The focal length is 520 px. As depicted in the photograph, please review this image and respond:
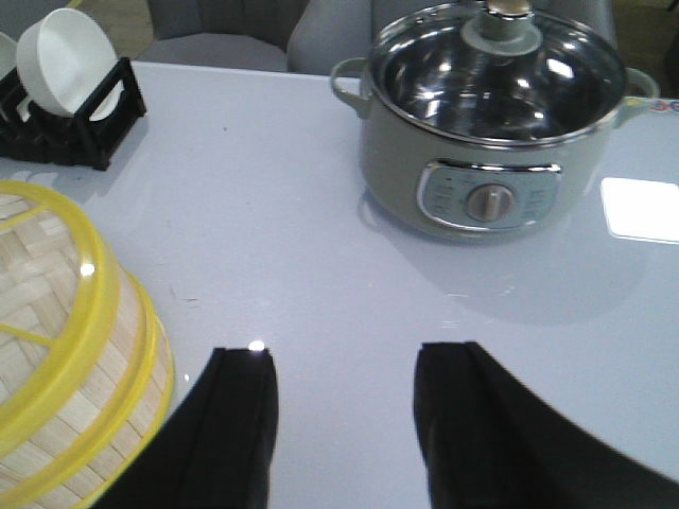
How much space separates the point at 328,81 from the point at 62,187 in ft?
1.215

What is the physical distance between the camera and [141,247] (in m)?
0.544

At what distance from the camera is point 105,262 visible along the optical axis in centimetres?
34.7

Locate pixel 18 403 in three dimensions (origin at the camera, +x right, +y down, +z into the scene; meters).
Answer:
(-0.174, 0.088, 0.289)

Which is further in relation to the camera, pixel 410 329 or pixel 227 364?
pixel 410 329

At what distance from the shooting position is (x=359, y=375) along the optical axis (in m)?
0.447

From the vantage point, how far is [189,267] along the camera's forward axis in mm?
526

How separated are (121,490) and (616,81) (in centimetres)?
53.0

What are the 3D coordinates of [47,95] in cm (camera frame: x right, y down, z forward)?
(-31.0, -15.7, 56.5)

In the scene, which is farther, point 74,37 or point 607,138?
point 74,37

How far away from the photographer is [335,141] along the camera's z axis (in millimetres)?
655

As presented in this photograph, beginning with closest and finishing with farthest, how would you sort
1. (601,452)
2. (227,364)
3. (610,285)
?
(601,452) → (227,364) → (610,285)

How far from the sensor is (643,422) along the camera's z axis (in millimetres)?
420

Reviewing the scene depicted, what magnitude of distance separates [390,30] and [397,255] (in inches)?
8.99

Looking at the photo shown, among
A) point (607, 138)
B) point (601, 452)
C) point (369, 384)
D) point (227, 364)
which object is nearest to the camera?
point (601, 452)

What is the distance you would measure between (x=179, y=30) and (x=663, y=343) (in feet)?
4.368

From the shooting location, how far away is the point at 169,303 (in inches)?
19.58

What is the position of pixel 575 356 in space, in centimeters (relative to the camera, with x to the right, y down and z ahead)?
(20.9, 10.0, 45.8)

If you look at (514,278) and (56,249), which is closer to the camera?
(56,249)

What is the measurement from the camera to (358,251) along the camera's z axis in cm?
53.8

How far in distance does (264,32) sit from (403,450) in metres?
1.230

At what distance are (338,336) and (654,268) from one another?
32.1 cm

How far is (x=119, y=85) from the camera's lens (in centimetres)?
63.9
